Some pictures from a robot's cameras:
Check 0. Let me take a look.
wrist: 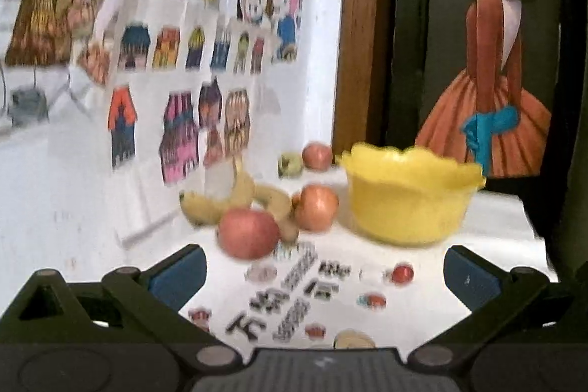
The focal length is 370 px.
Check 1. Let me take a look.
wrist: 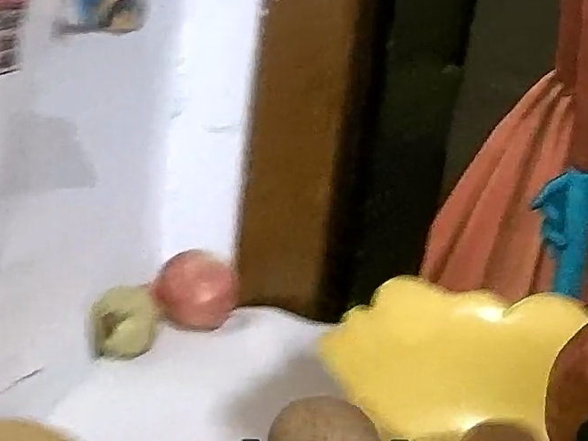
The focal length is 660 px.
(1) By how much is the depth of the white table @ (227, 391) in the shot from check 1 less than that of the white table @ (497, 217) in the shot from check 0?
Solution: 154 millimetres
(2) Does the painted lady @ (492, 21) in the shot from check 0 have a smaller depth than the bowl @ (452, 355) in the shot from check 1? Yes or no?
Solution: no
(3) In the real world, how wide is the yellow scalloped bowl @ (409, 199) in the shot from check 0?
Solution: 162 millimetres
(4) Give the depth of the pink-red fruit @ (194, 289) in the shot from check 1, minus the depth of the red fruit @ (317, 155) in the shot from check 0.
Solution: -277 millimetres
